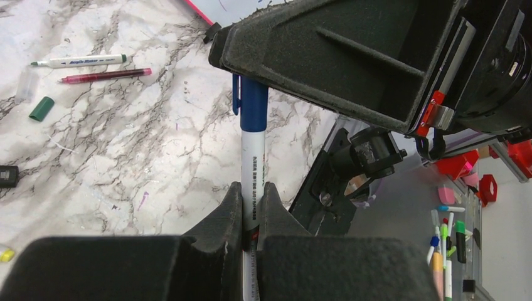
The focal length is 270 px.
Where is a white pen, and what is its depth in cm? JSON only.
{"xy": [253, 160], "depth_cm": 11.4}
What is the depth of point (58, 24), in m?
0.375
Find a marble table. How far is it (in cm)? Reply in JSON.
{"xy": [125, 163], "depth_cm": 36.1}
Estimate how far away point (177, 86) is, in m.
0.441
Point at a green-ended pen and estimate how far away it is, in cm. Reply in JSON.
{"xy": [78, 61], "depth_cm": 36.3}
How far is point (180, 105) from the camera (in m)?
0.432
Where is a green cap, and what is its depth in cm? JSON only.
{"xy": [42, 108], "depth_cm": 32.3}
